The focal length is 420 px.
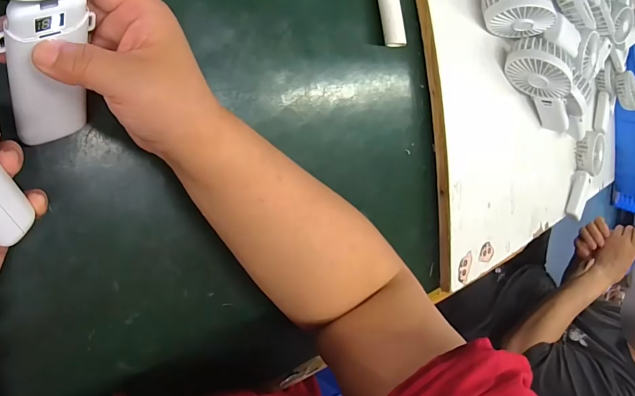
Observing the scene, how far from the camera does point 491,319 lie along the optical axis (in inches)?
29.44

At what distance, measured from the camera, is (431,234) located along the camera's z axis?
46.6 centimetres

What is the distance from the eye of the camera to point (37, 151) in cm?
22.4

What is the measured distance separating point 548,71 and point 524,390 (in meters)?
0.372

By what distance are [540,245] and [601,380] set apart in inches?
16.85

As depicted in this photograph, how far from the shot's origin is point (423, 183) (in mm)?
445

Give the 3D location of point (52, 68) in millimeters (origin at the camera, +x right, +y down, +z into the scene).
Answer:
(-120, -68, 162)

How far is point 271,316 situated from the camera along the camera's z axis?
34.4cm

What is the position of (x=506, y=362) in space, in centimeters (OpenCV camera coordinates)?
(12.2, 9.7, 22.9)

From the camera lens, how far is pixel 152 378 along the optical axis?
291 mm

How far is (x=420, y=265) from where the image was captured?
18.53 inches

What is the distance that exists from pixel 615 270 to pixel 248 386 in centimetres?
69.0

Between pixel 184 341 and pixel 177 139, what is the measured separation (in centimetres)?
17.2

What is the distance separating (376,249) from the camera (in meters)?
0.318

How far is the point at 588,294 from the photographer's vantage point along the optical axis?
645 mm

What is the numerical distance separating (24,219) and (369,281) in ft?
0.774

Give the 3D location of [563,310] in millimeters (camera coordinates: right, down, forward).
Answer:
(456, 179, 648)
